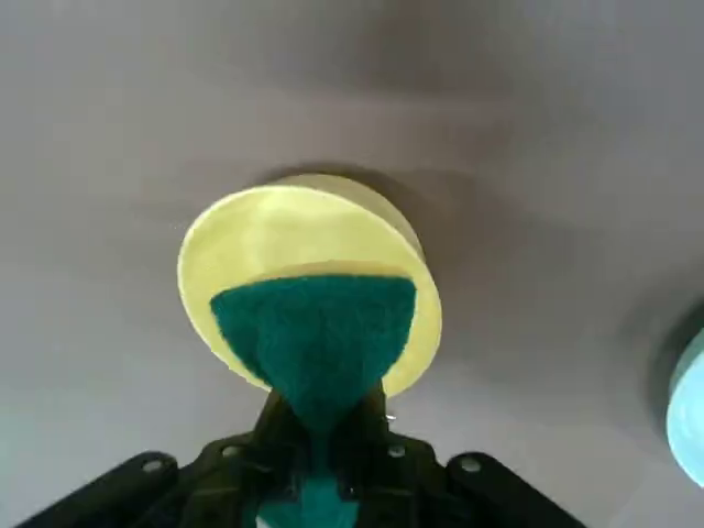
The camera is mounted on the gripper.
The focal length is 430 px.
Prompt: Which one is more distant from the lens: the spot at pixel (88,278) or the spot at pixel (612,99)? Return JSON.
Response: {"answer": "spot at pixel (88,278)"}

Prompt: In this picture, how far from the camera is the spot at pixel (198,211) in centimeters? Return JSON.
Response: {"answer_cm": 22.2}

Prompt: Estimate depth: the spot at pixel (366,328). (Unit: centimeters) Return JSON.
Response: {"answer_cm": 12.6}

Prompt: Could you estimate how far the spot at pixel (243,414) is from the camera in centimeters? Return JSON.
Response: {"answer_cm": 30.7}

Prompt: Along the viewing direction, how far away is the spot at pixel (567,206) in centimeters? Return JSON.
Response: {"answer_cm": 18.3}

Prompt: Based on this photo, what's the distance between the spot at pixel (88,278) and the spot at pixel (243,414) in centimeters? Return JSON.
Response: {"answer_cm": 13.8}

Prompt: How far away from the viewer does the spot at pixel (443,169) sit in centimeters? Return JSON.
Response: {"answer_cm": 18.5}

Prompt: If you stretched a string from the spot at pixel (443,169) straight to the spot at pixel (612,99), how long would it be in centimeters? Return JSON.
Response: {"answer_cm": 6.7}

